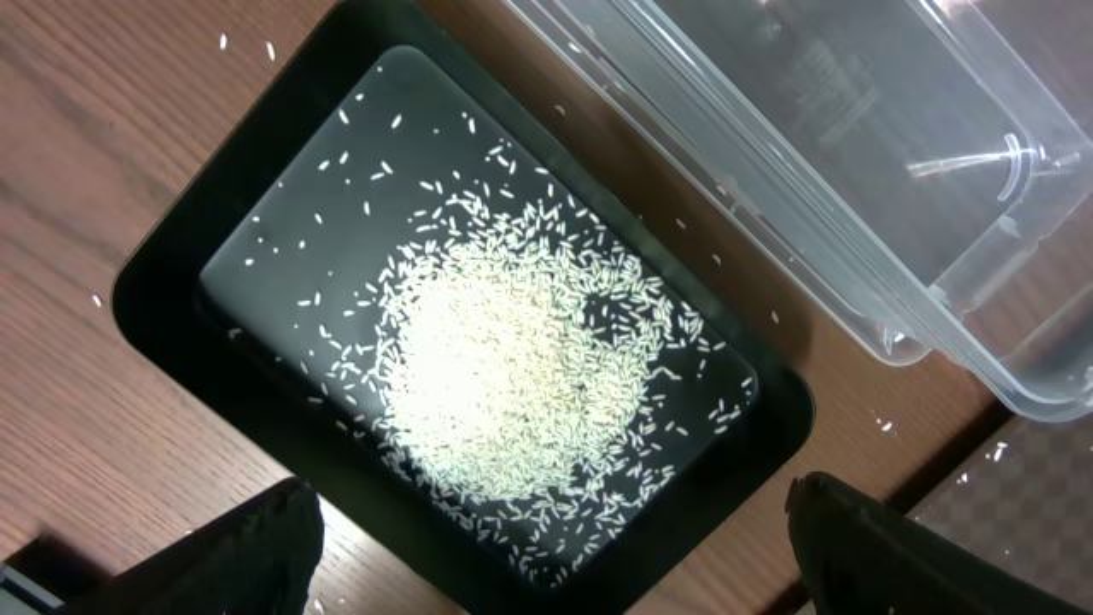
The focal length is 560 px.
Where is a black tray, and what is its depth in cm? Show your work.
Location: (180, 306)
Edges: (232, 135), (677, 559)
Span in the image = sqrt((677 - 232)^2 + (559 - 135)^2) = 615 px
Real span ≈ 27.8 cm
Depth = focal length * real span / span in the image = 560 * 27.8 / 615 = 25.3 cm
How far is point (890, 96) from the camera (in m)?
0.258
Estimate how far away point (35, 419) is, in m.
0.285
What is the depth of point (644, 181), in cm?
26.6
